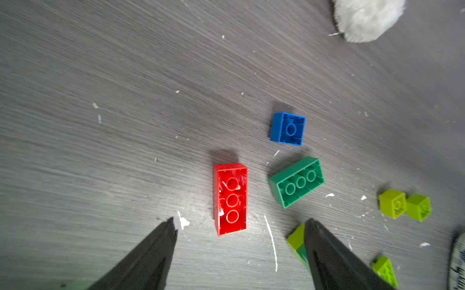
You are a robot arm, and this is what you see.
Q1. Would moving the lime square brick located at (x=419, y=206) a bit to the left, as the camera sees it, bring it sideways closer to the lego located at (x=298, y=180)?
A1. Yes

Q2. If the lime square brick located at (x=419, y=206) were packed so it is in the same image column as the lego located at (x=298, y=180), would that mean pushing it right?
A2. No

